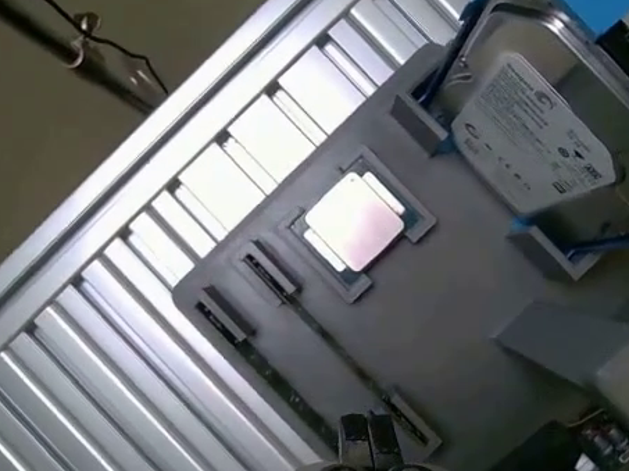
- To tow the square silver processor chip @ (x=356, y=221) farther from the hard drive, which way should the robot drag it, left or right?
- Left.
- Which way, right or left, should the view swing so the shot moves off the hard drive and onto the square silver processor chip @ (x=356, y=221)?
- Left.
